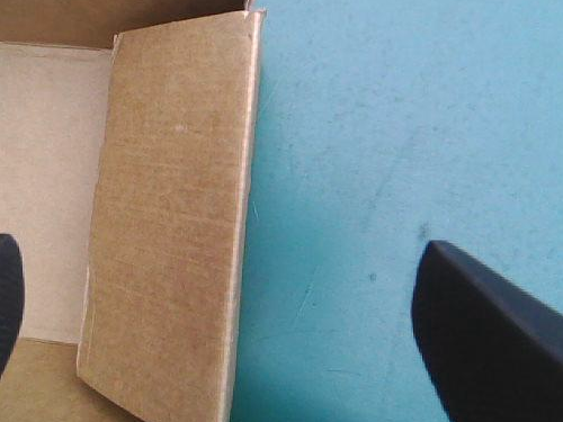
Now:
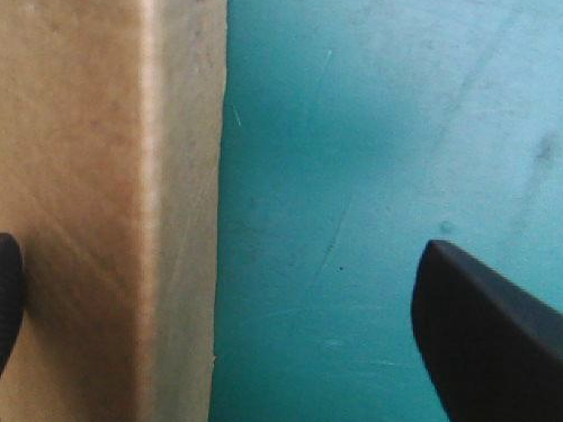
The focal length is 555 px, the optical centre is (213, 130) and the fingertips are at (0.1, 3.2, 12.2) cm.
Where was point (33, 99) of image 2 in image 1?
[173, 164]
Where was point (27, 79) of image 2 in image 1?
[170, 156]
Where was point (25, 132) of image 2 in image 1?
[162, 180]
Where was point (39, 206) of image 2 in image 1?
[169, 212]
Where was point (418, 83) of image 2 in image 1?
[352, 193]
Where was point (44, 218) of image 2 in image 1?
[172, 216]
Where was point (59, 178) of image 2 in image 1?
[188, 192]
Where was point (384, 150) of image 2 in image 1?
[335, 231]
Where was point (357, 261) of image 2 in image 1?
[323, 300]
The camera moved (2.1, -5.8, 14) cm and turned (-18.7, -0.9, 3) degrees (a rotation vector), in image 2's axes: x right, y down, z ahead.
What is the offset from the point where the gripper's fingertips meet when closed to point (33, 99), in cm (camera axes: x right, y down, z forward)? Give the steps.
Same point in image 1: (173, 164)
Lens distortion: small
Corrected for the turn = (173, 164) rotated by (18.7, 0.9, -3) degrees = (178, -19)
Parallax in x = 178 − 33 = 145 px
Pixels from centre = 178 − 213 = -35 px
Depth = (focal length × move right − pixels from centre × move ahead) / parallax = (555 × 2.1 − (-35) × 14) / 145 = (1165.5 − (-490)) / 145 = 1655.5 / 145 = 11.4 cm
Right of the camera = (x − centre x) × depth / focal length = (33 − 213) × 11.4 / 555 = -3.7 cm
Down from the camera = (y − centre y) × depth / focal length = (99 − 130) × 11.4 / 555 = -0.6 cm
Offset = (right, down, depth) − fingertips = (-3.7, -0.6, 11.4) − (0.1, 3.2, 12.2) = (-3.8, -3.8, -0.8) cm
Between the fingers? no
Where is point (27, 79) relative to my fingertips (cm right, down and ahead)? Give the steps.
Same point in image 1: (170, 156)
Lens distortion: small
Corrected for the turn = (170, 156) rotated by (18.7, 0.9, -3) degrees = (174, -27)
Parallax in x = 174 − 27 = 147 px
Pixels from centre = 174 − 213 = -39 px
Depth = (focal length × move right − pixels from centre × move ahead) / parallax = (555 × 2.1 − (-39) × 14) / 147 = (1165.5 − (-546)) / 147 = 1711.5 / 147 = 11.6 cm
Right of the camera = (x − centre x) × depth / focal length = (27 − 213) × 11.6 / 555 = -3.9 cm
Down from the camera = (y − centre y) × depth / focal length = (79 − 130) × 11.6 / 555 = -1.1 cm
Offset = (right, down, depth) − fingertips = (-3.9, -1.1, 11.6) − (0.1, 3.2, 12.2) = (-4.0, -4.3, -0.6) cm
Between the fingers? no
